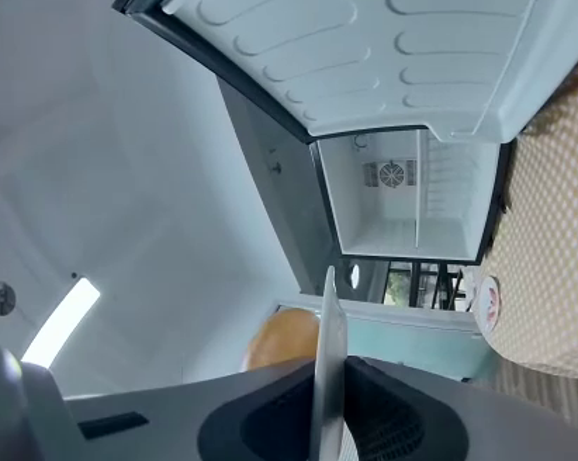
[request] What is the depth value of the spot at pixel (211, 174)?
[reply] The spot at pixel (211, 174) sits 1.93 m from the camera.
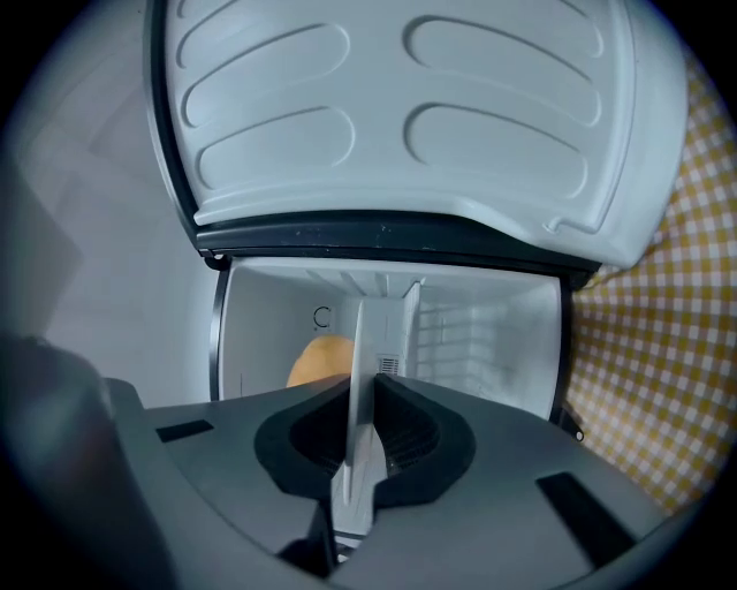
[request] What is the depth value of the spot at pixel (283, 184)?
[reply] The spot at pixel (283, 184) sits 0.11 m from the camera.
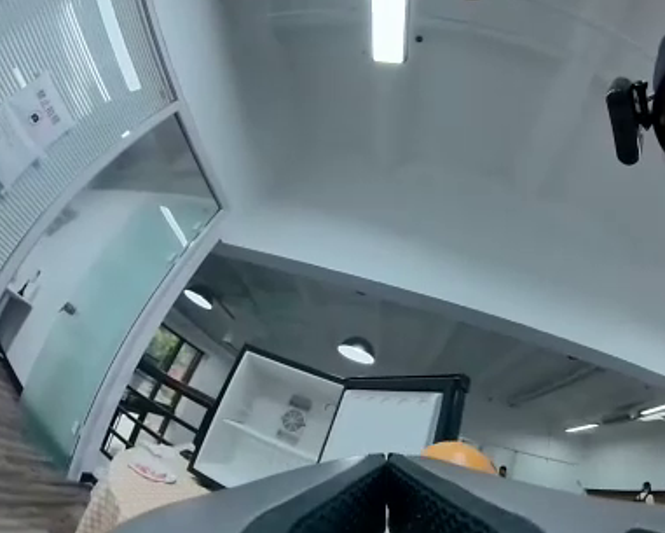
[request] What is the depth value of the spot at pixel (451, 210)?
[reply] The spot at pixel (451, 210) sits 2.33 m from the camera.
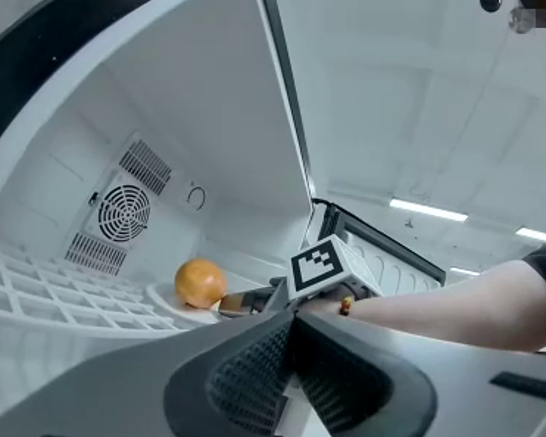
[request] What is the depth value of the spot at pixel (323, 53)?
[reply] The spot at pixel (323, 53) sits 2.15 m from the camera.
